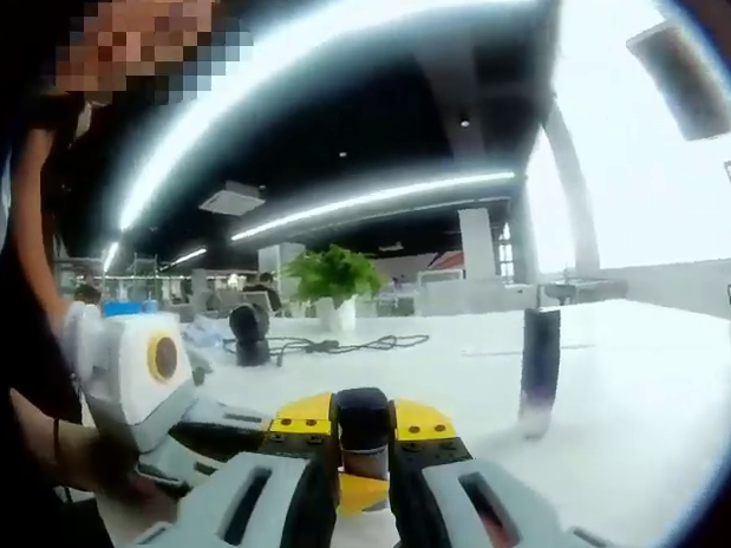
| distance to the surface at (360, 209) minus distance to the surface at (549, 327) | 4.28 meters |
| est. distance the surface at (286, 356) to the surface at (360, 209) | 4.11 meters |
| Euclidean the surface at (569, 199)–the surface at (549, 327) | 2.66 meters |
| depth difference (the surface at (245, 243) farther than the surface at (286, 356)) | 3.94 meters |
| lens-to-surface at (569, 199) distance | 1.83 meters |
| viewer distance to the surface at (535, 400) | 0.16 meters |
